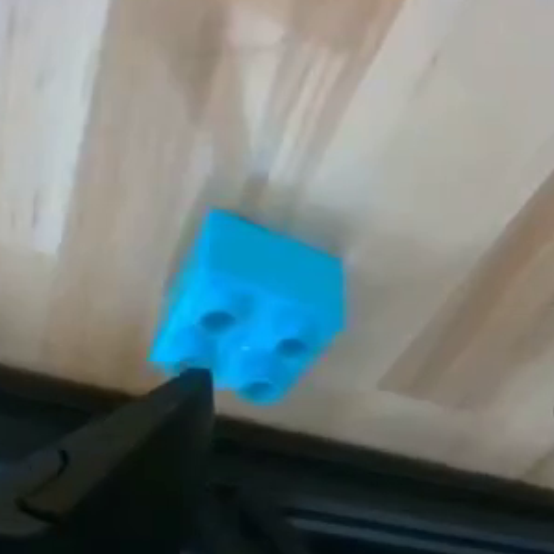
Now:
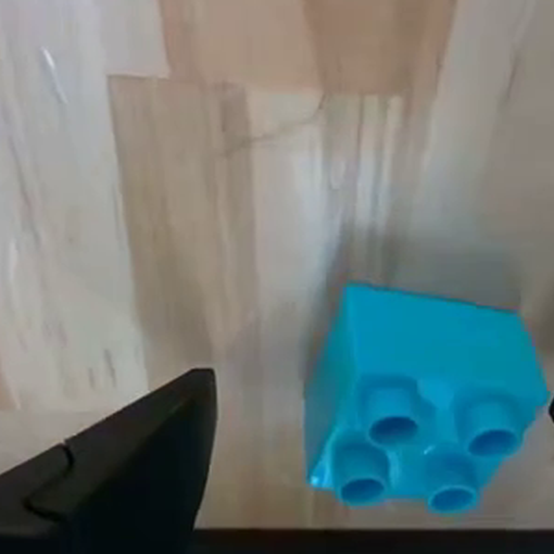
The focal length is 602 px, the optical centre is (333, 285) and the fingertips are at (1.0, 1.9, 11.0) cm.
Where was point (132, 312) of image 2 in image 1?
[71, 164]
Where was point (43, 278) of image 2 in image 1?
[0, 108]
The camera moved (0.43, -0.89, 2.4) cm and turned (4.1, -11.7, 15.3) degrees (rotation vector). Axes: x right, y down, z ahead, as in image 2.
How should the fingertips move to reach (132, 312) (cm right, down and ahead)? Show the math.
In image 1: (71, 164)
Lens distortion: small
With the camera's turn undone = (71, 164) rotated by (-4.1, 11.7, -15.3) degrees = (192, 267)
Disparity in x = 192 - 132 = 60 px
Pixels from centre = 192 - 333 = -141 px
Depth = (focal length · move right - pixels from centre · move ahead) / disparity = (602 · 0.43 - (-141) · 2.4) / 60 = (258.86 - (-338.4)) / 60 = 597.26 / 60 = 10.0 cm
Right of the camera = (x - centre x) · depth / focal length = (132 - 333) · 10.0 / 602 = -3.3 cm
Down from the camera = (y - centre y) · depth / focal length = (312 - 285) · 10.0 / 602 = 0.4 cm
From the fingertips = (right, down, depth) - fingertips = (-3.3, 0.4, 10.0) - (1.0, 1.9, 11.0) = (-4.3, -1.5, -1.0) cm
Would closing now pinch that exact spot? maybe
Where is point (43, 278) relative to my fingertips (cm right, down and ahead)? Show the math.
In image 1: (0, 108)
Lens distortion: small
With the camera's turn undone = (0, 108) rotated by (-4.1, 11.7, -15.3) degrees = (123, 236)
Disparity in x = 123 - 43 = 80 px
Pixels from centre = 123 - 333 = -210 px
Depth = (focal length · move right - pixels from centre · move ahead) / disparity = (602 · 0.43 - (-210) · 2.4) / 80 = (258.86 - (-504)) / 80 = 762.86 / 80 = 9.5 cm
Right of the camera = (x - centre x) · depth / focal length = (43 - 333) · 9.5 / 602 = -4.6 cm
Down from the camera = (y - centre y) · depth / focal length = (278 - 285) · 9.5 / 602 = -0.1 cm
From the fingertips = (right, down, depth) - fingertips = (-4.6, -0.1, 9.5) - (1.0, 1.9, 11.0) = (-5.6, -2.0, -1.5) cm
Would closing now pinch that exact spot? no
